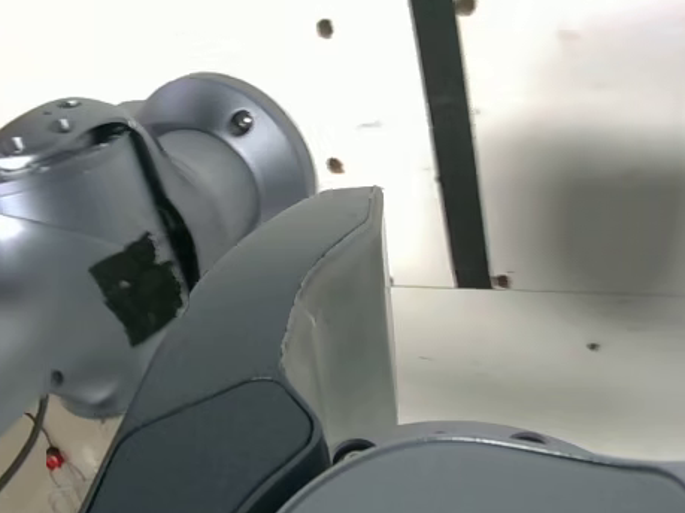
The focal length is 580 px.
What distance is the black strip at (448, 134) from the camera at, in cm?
26.6 cm
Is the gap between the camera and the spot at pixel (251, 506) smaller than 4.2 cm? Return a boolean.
False
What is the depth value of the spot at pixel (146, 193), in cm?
23.1 cm
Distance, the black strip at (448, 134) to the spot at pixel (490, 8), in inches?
2.3 in
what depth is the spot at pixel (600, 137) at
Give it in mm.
241 mm
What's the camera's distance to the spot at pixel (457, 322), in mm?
321 mm
